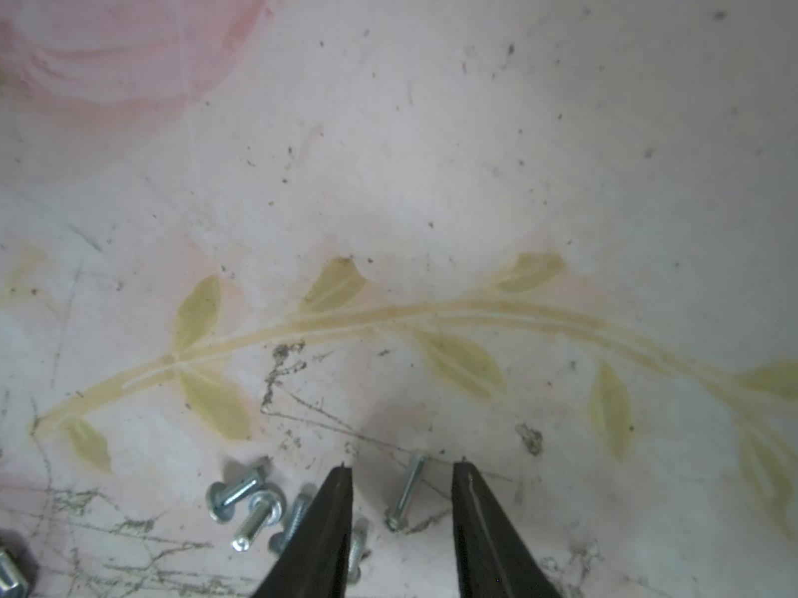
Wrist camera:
To touch the screw at column 395, row 522, the robot must shift its gripper 0.1 centimeters left, 1.8 centimeters down and 0.1 centimeters forward.
